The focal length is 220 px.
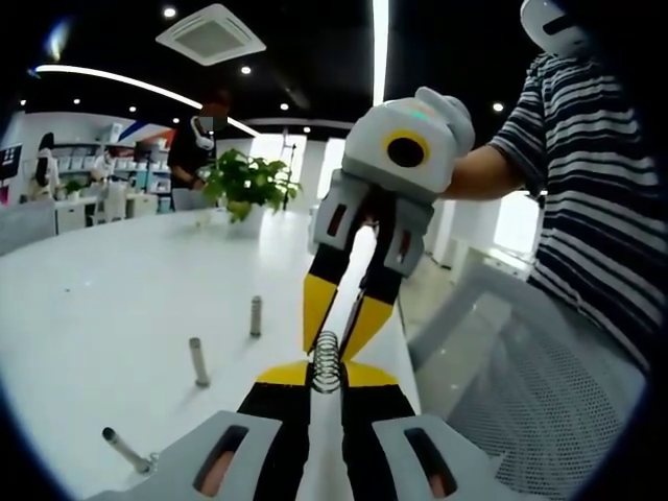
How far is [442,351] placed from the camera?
0.879 feet

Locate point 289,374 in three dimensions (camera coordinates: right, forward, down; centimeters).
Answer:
(-1.8, 8.8, 5.1)

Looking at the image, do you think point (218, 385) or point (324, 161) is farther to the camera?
point (324, 161)

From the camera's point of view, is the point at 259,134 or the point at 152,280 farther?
the point at 259,134

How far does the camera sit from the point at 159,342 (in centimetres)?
19.7

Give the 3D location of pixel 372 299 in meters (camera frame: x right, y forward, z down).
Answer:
(0.026, 0.133, 0.025)

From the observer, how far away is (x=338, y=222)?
0.486 feet

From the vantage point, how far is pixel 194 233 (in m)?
0.715

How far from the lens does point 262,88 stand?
116.93 inches

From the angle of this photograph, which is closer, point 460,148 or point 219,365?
point 460,148

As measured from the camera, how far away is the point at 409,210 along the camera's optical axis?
0.155 metres

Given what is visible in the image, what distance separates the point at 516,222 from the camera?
304.5 centimetres

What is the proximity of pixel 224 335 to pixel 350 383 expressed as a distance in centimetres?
22.9

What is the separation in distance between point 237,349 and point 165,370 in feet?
0.315

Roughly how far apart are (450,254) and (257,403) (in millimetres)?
4976

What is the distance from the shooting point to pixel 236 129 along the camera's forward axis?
14.657ft

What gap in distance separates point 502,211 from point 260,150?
5550mm

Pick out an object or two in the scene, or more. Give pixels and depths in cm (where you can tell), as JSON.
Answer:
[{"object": "striped shirt", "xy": [585, 176]}, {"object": "potted plant", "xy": [247, 181], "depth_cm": 71.2}]
